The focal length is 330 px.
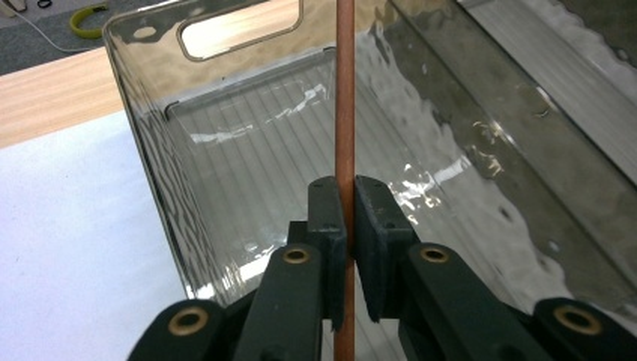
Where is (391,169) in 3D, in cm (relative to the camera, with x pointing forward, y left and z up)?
(22.4, -5.0, 0.8)

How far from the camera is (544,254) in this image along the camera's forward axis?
0.510 ft

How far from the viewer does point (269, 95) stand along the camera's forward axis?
24.7 cm

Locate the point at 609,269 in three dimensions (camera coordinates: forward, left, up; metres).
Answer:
(0.129, -0.116, -0.035)

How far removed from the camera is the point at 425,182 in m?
0.22

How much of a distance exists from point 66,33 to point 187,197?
1.38 meters

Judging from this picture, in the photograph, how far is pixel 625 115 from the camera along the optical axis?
25.0 cm

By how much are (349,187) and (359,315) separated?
0.12m

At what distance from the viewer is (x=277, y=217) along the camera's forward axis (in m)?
0.21

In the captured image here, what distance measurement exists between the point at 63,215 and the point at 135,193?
0.04 meters

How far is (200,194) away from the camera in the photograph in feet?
0.70

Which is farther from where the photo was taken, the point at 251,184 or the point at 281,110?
the point at 281,110

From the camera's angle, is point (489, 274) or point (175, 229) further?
point (489, 274)

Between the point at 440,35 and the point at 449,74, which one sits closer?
the point at 449,74

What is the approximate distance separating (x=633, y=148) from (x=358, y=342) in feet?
0.80

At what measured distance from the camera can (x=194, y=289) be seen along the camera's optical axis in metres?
0.11

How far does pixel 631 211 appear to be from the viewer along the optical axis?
14.5 centimetres

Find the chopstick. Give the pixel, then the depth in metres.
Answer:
[344, 91], 0.091 metres
